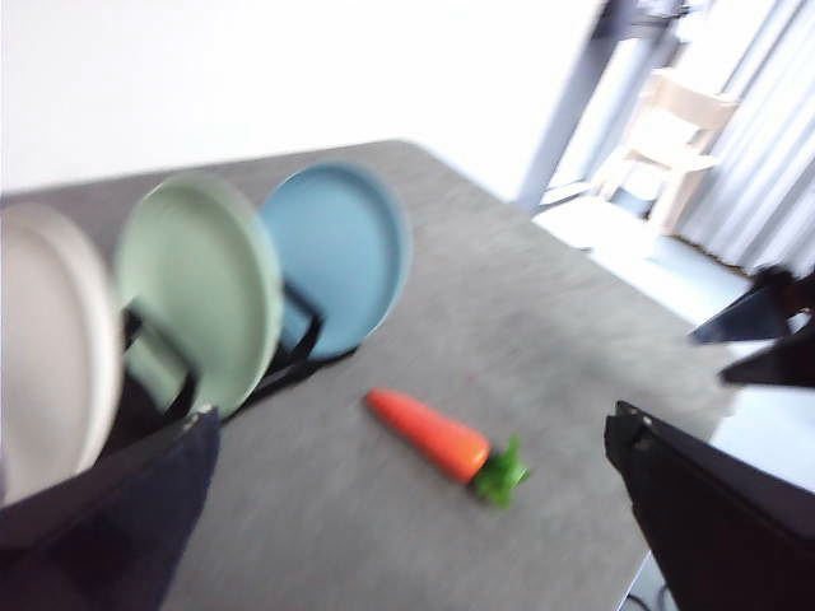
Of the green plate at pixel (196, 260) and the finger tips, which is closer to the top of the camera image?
The green plate at pixel (196, 260) is nearer the top of the camera image than the finger tips.
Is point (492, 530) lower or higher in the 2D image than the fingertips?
Point (492, 530) is lower in the 2D image.
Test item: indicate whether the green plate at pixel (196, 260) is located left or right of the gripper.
left
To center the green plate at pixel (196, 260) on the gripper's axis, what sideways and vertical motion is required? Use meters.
The gripper should go 0.194 meters to the left and 0.069 meters down.
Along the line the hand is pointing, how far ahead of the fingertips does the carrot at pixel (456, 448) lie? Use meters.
0.341 meters or so.
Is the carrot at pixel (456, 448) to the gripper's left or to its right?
Going by the photo, right.
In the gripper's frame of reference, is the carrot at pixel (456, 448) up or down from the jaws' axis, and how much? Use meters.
The up/down offset of the carrot at pixel (456, 448) from the tool axis, in the tool frame, is 0.240 meters down.
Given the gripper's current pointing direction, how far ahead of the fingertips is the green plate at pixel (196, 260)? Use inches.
About 14.9 inches, forward only.
